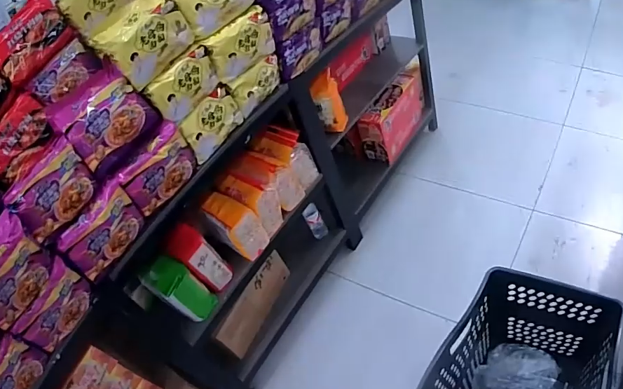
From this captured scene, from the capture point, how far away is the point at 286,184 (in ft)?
4.413

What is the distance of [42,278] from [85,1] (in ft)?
2.061

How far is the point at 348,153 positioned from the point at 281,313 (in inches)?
31.63

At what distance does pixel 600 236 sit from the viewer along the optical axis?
4.842 feet

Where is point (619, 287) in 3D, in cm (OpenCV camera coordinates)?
(112.0, 37.1, 127.9)

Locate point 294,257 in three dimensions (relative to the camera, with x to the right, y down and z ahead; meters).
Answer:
(-0.072, 0.242, 1.681)

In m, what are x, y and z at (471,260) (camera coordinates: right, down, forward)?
(0.602, 0.258, 1.547)

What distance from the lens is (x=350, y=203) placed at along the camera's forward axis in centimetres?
176.6

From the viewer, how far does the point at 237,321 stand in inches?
54.86

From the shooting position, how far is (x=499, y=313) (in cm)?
114.8

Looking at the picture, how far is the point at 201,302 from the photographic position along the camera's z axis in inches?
47.84

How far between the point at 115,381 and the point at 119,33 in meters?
0.937

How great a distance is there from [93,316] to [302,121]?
834 millimetres

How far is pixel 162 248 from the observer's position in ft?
3.668

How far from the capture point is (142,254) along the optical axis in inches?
40.74

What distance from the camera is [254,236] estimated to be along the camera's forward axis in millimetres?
1291

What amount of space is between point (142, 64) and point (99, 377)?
0.845 metres
